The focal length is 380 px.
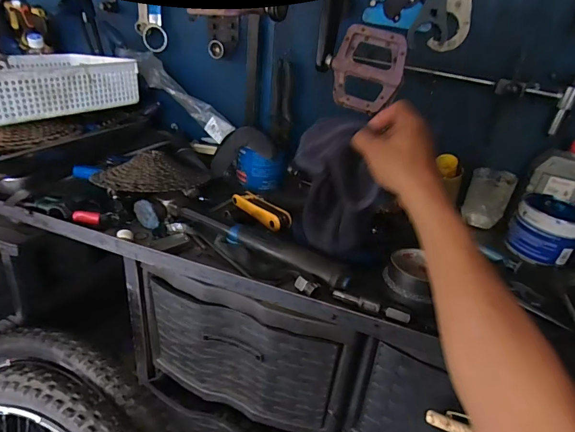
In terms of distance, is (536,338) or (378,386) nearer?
(536,338)

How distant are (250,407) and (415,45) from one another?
674mm

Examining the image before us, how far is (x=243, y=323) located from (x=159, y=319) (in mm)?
166

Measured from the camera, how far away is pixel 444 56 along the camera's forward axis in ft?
2.249

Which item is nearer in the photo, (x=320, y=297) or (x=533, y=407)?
(x=533, y=407)

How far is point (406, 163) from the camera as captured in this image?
398 millimetres

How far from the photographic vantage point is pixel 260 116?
838mm

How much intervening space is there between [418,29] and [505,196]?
0.327 meters

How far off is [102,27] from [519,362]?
0.903 m

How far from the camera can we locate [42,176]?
2.142 feet

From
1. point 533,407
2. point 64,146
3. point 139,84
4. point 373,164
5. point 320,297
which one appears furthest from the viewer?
point 139,84

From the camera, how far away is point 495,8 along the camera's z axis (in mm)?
636

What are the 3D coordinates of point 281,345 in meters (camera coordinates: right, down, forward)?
(-0.009, 0.178, 0.529)

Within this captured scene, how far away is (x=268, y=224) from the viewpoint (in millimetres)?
640

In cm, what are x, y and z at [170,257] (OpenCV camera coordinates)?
(-15.9, 5.6, 52.1)

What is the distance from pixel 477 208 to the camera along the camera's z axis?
0.713m

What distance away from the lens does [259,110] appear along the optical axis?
2.733 feet

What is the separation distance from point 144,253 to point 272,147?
0.297 m

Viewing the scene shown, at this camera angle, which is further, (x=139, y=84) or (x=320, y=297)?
(x=139, y=84)

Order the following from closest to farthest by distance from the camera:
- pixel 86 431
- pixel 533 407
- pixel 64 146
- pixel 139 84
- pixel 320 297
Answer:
pixel 533 407 → pixel 320 297 → pixel 86 431 → pixel 64 146 → pixel 139 84

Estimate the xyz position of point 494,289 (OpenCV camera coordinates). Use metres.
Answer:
(0.180, 0.064, 0.335)

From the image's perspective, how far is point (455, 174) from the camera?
2.361 feet

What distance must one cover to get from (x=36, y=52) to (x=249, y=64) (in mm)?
497
